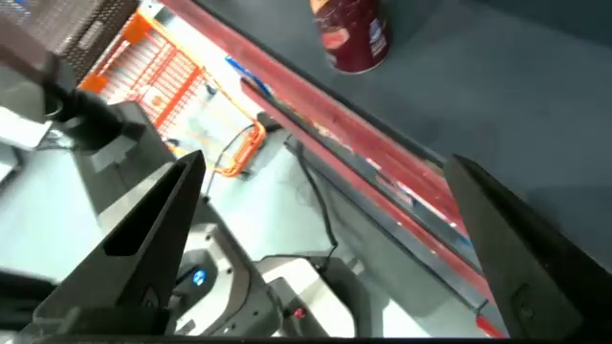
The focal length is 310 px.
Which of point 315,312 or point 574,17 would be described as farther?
point 315,312

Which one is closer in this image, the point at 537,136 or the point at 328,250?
the point at 537,136

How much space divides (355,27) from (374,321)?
1193 mm

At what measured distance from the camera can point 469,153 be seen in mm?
253

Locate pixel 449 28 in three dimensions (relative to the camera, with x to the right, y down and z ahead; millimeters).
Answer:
(140, -137, 296)

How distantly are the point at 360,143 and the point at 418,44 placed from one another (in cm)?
11.1

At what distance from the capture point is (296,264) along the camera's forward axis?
1.201m

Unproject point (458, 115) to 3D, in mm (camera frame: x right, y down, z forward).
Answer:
(133, -48, 267)

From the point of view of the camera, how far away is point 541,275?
7.3cm

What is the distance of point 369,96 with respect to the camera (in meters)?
0.304

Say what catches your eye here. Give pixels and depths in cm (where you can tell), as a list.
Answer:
- orange cart (163, 68)
- red shelf lip (363, 144): 31.5 cm

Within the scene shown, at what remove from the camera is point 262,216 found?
66.17 inches

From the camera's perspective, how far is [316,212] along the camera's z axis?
151.5 cm

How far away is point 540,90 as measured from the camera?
24.9cm

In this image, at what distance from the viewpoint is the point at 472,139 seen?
25.6cm

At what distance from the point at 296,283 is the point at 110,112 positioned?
34.05 inches

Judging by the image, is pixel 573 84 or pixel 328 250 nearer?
pixel 573 84

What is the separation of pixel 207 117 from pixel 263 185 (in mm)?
606
